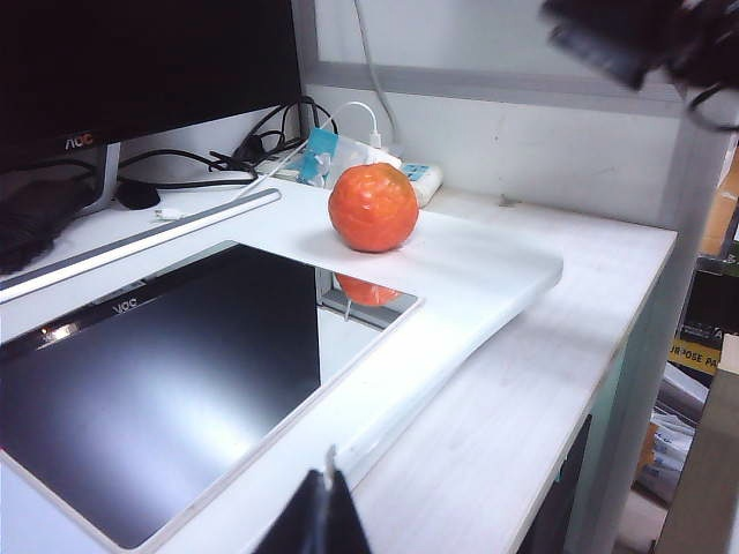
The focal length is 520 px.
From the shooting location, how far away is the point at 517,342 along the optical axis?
40.2 centimetres

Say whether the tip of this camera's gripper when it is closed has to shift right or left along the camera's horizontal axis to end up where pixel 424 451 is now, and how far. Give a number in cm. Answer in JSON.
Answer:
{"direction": "right", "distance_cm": 3.6}

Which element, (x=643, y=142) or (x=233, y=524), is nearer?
(x=233, y=524)

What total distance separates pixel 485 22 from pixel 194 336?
1.785 feet

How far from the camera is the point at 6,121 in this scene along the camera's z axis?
0.403 metres

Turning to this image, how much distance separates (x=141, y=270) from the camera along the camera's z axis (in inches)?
16.90

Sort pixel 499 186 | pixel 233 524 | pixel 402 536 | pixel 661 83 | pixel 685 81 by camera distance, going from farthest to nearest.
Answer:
pixel 499 186
pixel 661 83
pixel 685 81
pixel 402 536
pixel 233 524

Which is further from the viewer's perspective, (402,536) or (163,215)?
(163,215)

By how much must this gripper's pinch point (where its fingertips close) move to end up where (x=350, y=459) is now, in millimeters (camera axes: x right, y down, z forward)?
(-5, 50, 160)

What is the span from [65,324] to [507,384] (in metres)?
0.303

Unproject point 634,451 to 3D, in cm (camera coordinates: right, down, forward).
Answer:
(32.9, 22.4, 68.0)

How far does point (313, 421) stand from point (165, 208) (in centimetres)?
35.6

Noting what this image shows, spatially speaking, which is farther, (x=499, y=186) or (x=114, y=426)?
(x=499, y=186)

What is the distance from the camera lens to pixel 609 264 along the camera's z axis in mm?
521

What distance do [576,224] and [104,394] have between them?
51.7cm

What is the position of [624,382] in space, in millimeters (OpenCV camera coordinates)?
(301, 128, 647)

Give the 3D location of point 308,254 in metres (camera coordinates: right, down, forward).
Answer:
(-0.060, -0.021, 0.449)

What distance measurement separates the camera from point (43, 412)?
0.279 metres

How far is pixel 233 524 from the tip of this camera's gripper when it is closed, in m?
0.147

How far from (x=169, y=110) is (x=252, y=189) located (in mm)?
126

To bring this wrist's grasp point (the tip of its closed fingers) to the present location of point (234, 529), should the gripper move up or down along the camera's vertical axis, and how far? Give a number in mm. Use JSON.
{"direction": "down", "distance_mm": 65}

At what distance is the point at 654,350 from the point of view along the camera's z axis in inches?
24.52

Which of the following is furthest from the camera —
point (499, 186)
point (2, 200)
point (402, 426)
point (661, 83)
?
point (499, 186)

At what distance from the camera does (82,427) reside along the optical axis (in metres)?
0.268

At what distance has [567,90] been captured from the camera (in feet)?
2.085

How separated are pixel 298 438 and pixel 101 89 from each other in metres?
0.368

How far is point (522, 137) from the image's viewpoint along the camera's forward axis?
27.12 inches
